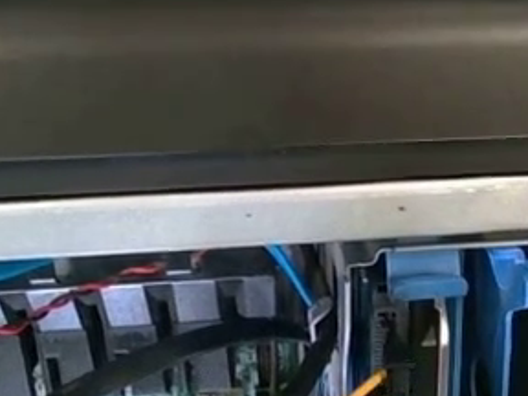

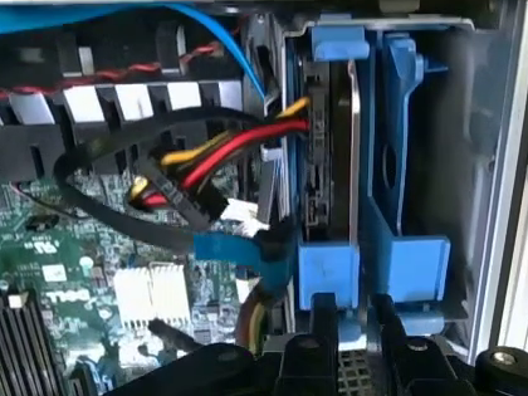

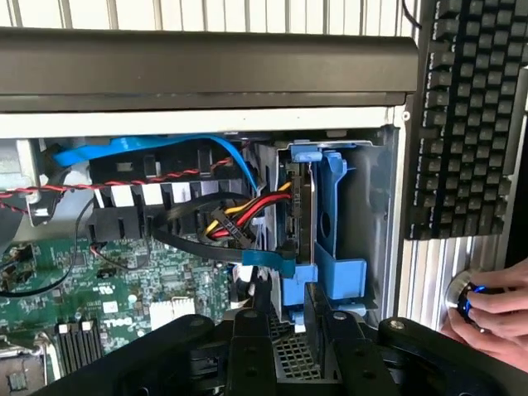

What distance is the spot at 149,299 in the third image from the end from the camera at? About 21.7 centimeters
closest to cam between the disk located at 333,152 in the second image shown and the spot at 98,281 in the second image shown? The disk located at 333,152 in the second image shown
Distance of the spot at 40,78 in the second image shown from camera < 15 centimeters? No
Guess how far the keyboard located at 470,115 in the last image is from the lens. About 33.6 centimeters
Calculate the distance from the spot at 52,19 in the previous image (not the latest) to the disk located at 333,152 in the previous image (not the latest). About 9.1 centimeters
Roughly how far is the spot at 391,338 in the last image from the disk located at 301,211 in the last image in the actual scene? About 10.8 centimeters
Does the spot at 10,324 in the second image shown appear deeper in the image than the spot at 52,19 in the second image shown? Yes
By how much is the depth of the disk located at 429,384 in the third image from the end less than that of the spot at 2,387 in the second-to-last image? 20.1 centimeters
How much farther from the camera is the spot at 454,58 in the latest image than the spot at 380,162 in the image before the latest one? 11.4 centimeters
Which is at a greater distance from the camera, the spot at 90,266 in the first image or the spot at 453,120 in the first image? The spot at 90,266 in the first image
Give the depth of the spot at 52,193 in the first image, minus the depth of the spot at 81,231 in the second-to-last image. -19.2 centimeters
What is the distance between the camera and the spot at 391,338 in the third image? About 9.8 centimeters
